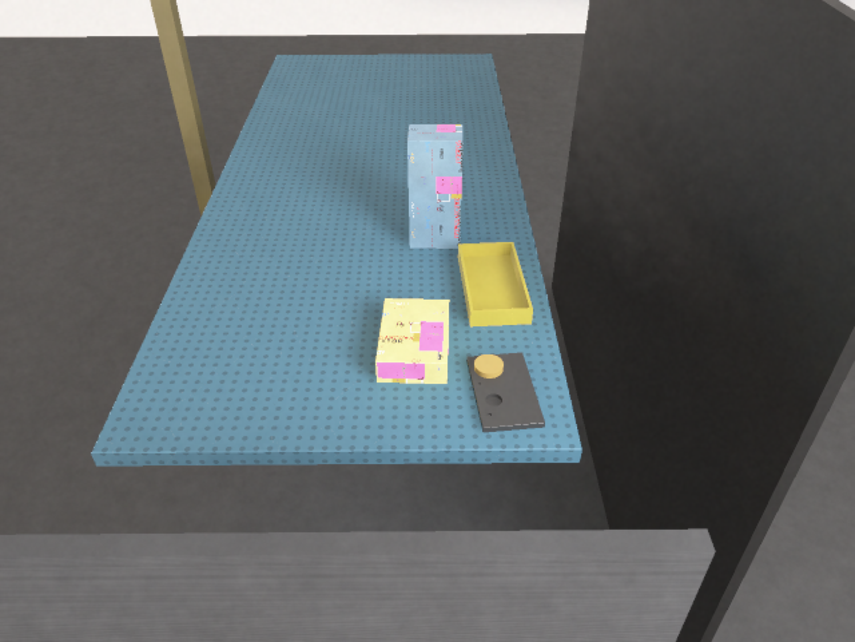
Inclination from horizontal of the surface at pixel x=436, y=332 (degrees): 0
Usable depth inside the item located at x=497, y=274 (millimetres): 25
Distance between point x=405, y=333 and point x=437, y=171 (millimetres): 326
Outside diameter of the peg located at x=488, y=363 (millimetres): 44
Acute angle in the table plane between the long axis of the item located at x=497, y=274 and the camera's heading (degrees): 4
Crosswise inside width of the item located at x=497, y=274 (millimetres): 92
